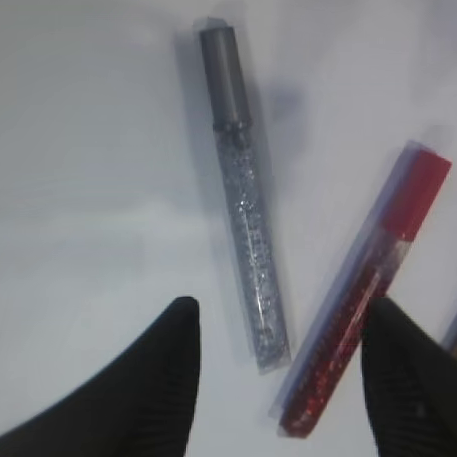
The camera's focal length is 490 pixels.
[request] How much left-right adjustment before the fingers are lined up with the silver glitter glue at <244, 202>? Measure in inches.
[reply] Roughly 0.5 inches left.
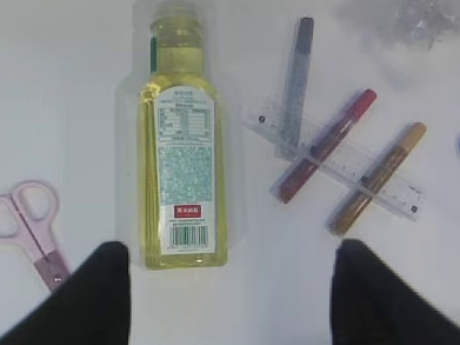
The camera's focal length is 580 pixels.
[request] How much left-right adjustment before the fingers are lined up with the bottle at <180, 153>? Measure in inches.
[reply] Roughly 1.3 inches left.
